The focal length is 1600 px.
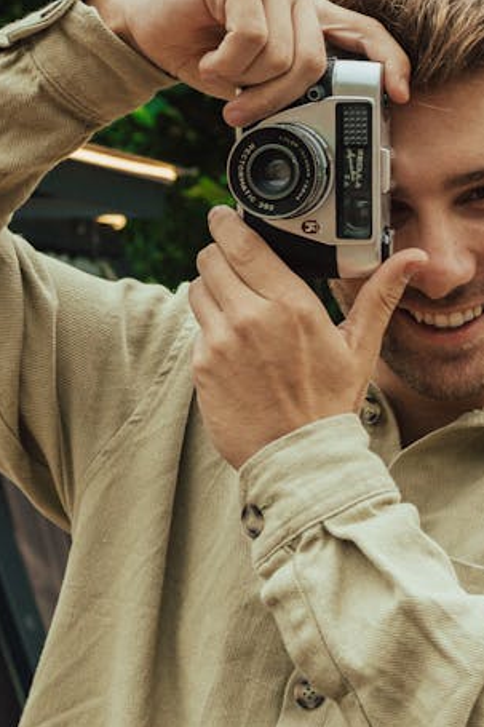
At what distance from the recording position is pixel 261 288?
1253 millimetres

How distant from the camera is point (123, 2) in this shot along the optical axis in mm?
1399

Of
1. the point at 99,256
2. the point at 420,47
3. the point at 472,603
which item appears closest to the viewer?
the point at 472,603

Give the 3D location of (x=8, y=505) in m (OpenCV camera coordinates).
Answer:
(-0.54, 0.33, 3.77)

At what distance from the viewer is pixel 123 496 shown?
1444 mm

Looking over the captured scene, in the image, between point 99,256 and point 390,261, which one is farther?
point 99,256

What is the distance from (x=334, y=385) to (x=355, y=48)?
0.32 metres

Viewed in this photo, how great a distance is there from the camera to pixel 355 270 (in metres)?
1.31

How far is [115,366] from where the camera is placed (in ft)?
4.87

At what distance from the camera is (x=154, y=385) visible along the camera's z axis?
4.84ft

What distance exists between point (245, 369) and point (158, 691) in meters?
0.33

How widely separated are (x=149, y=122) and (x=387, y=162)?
3.55m

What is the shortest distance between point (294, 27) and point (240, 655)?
1.70 ft

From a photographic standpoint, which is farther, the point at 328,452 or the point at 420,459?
the point at 420,459

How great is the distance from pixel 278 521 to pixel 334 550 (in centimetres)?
5

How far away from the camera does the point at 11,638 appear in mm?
3662

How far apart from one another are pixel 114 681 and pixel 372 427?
1.06 feet

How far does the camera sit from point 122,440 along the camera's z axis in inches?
57.6

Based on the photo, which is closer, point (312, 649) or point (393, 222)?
point (312, 649)

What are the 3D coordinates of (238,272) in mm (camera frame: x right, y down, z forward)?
(-2, -73, 1277)

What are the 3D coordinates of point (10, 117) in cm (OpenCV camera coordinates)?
(-20, -21, 141)

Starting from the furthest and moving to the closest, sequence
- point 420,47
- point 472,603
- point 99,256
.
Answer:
point 99,256, point 420,47, point 472,603

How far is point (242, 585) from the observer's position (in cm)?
136
